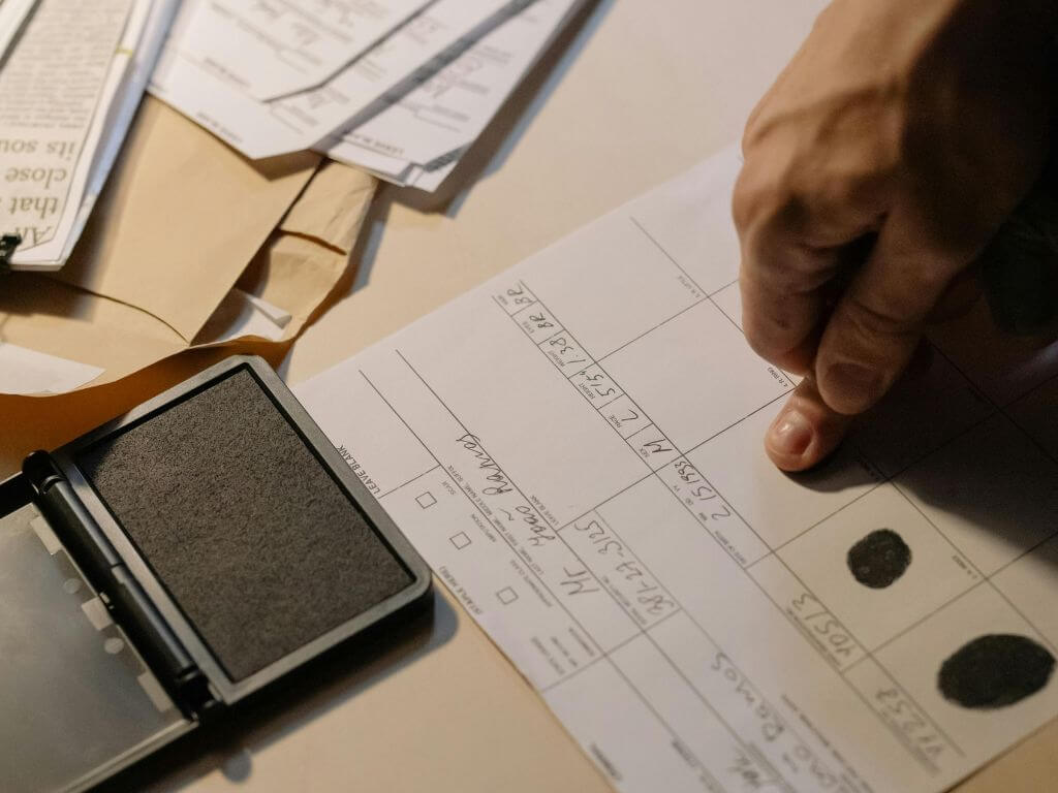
What's the camera's distance to the black ink sponge located at (243, 522)?
A. 1500 millimeters B. 797 millimeters C. 225 millimeters D. 424 millimeters
=> D.
does pixel (90, 205) sit closer to the lens than pixel (1023, 176) does
A. Yes B. No
=> B.
Pixel (498, 445) — depth?
A. 447 millimeters B. 238 millimeters
=> A.
What's the 3D distance the black ink sponge located at (243, 522) to pixel (90, 205)?
A. 136 millimeters B. 466 millimeters C. 252 millimeters D. 863 millimeters
=> A.
Could you check if pixel (633, 384) is closer to the camera than 1000 millimeters?
A. Yes B. No
=> A.
